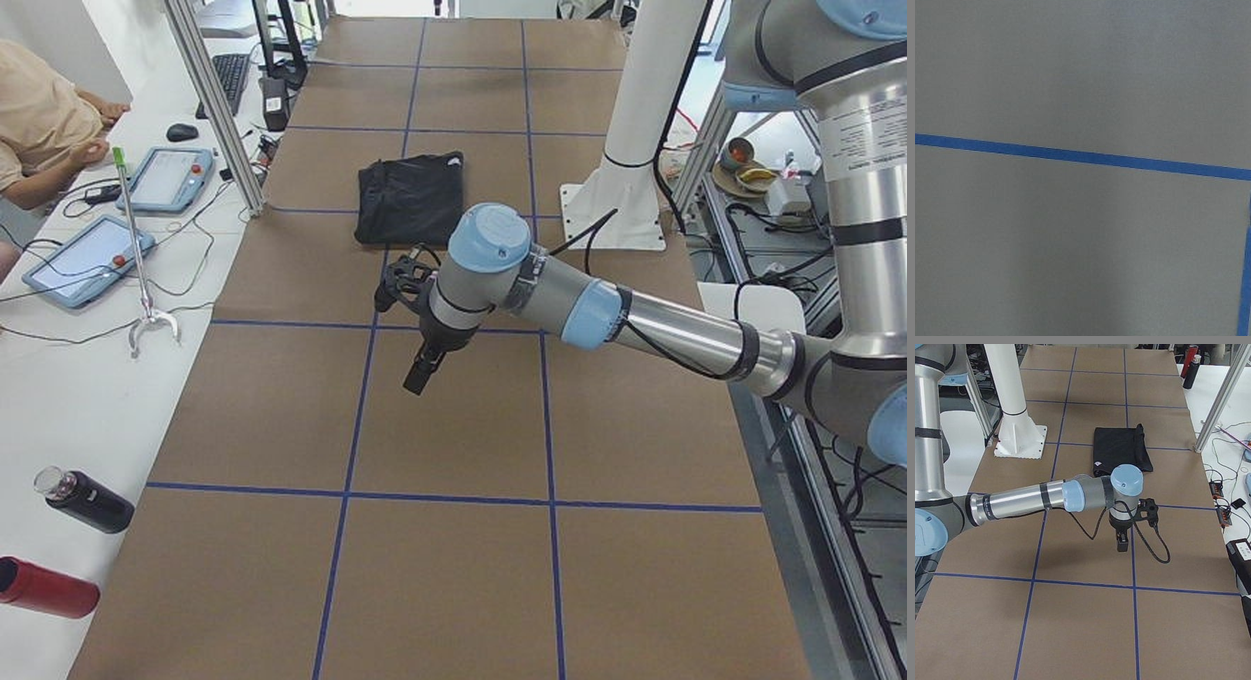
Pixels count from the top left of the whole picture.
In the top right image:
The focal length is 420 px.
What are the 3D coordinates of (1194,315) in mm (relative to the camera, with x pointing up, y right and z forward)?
(-131, 99, 368)

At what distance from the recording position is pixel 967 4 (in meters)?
0.399

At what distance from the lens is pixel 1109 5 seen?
38.2 centimetres

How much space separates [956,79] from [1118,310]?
0.257 m

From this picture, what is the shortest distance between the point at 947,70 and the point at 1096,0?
0.153 meters

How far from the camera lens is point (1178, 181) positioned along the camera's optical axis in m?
0.371

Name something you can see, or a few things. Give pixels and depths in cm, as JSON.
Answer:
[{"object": "brown worktop", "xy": [1057, 44], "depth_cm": 38.7}]

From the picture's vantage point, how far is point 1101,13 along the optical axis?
382 mm

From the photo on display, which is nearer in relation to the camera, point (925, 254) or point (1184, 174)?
point (1184, 174)

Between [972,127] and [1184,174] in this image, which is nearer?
[1184,174]

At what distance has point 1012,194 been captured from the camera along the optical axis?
390 mm

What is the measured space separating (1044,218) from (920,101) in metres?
0.158

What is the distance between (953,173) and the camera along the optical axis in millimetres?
397

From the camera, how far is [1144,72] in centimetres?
37.6

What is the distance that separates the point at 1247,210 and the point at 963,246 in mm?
258

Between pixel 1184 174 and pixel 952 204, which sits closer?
pixel 1184 174

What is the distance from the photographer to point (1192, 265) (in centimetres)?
36.9

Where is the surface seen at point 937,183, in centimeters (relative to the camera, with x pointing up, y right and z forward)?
(-1.4, -13.3, 39.9)
